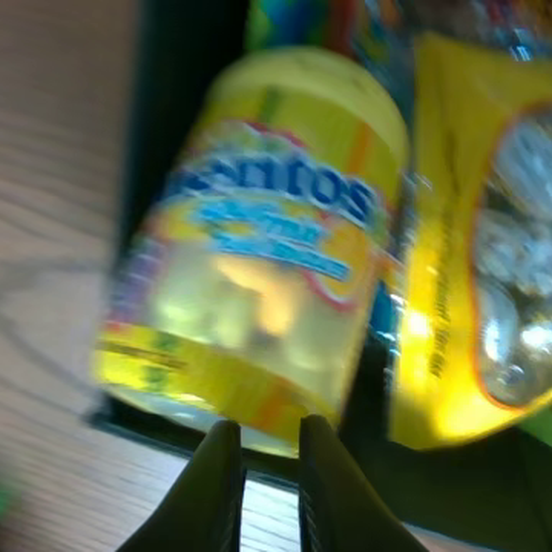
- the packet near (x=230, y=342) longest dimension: 0.089 m
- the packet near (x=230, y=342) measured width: 0.051 m
